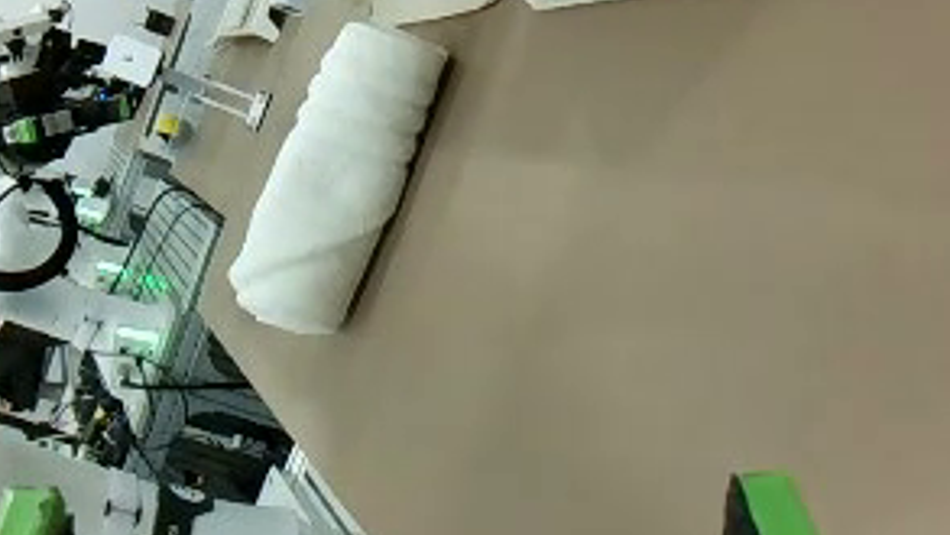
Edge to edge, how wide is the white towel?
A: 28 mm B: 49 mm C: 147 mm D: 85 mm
D
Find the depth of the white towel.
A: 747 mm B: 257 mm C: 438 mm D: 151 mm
A
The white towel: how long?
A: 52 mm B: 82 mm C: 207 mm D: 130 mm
C
